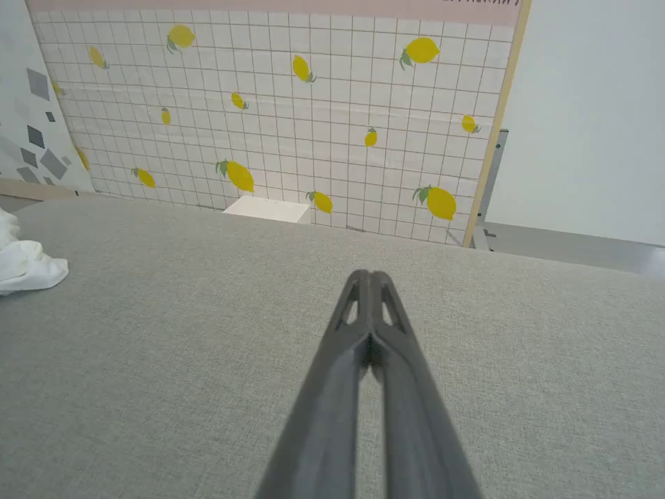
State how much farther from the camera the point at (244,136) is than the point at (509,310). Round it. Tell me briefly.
64 centimeters farther.
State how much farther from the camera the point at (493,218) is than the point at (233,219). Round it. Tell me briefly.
58 centimeters farther.
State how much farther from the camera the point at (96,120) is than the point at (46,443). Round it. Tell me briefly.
84 centimeters farther.
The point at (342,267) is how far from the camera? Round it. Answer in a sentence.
The camera is 37 centimeters from the point at (342,267).
